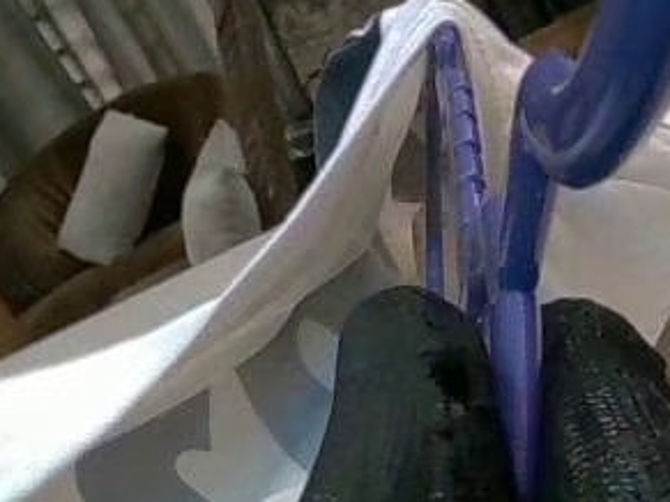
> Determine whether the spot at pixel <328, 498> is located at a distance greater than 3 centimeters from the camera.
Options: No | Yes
Yes
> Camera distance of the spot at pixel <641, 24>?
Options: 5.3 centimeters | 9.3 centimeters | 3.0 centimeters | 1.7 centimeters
5.3 centimeters
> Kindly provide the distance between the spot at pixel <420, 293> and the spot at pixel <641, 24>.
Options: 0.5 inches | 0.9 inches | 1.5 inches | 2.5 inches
1.5 inches
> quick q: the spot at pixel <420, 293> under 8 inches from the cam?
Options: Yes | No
Yes
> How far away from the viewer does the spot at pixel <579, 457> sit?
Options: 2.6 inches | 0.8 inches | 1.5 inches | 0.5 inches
2.6 inches
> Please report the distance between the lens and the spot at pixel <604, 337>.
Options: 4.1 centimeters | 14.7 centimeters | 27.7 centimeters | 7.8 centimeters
7.8 centimeters
